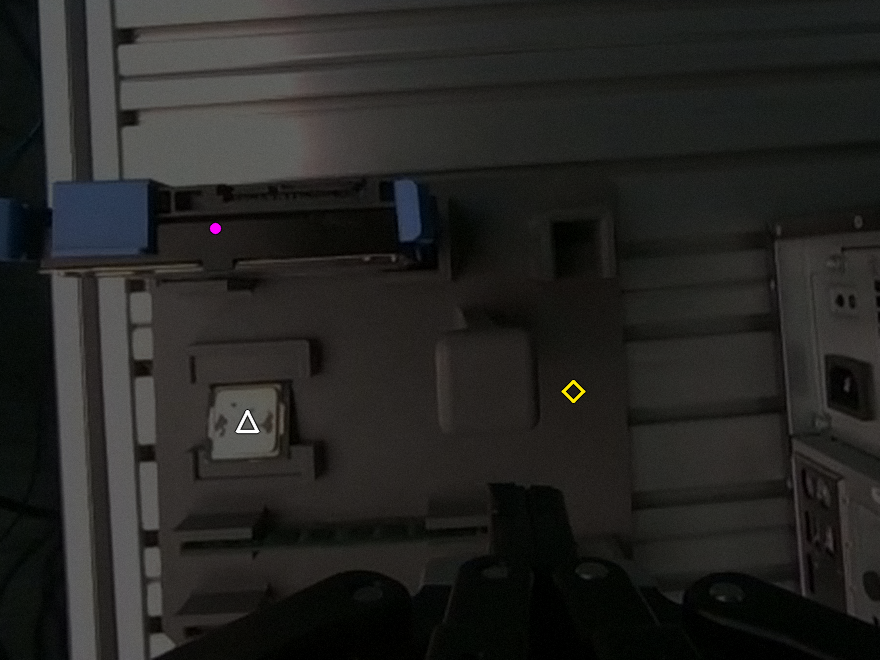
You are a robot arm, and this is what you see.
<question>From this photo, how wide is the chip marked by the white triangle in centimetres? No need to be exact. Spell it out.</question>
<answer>Four centimetres</answer>
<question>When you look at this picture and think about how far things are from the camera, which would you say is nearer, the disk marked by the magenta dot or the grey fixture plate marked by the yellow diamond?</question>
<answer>The disk</answer>
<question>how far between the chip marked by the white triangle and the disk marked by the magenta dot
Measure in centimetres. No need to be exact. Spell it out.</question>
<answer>Sixteen centimetres</answer>
